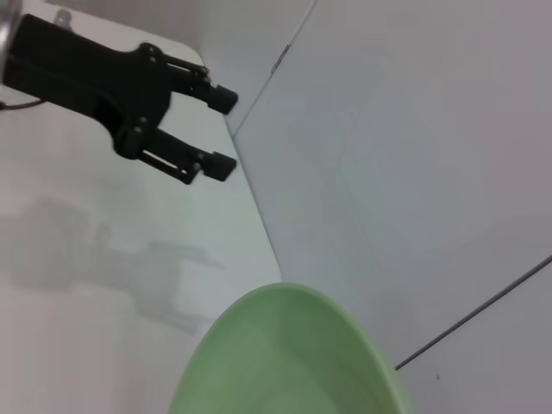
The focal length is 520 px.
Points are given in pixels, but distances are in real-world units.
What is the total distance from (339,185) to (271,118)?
16.7 cm

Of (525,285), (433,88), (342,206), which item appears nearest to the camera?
(525,285)

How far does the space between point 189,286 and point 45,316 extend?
143 millimetres

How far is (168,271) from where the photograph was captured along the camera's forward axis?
537mm

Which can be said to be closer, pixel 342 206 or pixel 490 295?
pixel 490 295

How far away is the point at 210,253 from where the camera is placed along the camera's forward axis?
0.59m

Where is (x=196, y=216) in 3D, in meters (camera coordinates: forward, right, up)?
(0.611, -0.100, -0.010)

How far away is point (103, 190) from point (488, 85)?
0.39 meters

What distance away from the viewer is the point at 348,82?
55.6 cm

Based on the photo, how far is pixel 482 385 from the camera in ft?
1.32

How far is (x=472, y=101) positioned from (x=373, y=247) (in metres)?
0.16

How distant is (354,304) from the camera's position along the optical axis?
0.52 metres

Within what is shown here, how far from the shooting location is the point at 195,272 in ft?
1.82

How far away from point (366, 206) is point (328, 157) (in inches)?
3.32

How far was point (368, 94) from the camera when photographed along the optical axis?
0.53 metres

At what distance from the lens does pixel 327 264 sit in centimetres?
55.8

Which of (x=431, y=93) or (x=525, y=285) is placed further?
(x=431, y=93)

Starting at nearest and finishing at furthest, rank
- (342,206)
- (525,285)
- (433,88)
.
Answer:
(525,285) → (433,88) → (342,206)

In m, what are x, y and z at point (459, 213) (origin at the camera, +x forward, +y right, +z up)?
(0.431, 0.146, -0.004)

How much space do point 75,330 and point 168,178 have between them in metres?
0.23

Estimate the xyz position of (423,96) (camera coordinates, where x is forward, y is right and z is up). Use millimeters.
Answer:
(470, 127, 100)

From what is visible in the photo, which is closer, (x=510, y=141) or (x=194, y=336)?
(x=510, y=141)

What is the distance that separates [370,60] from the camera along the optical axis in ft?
1.74
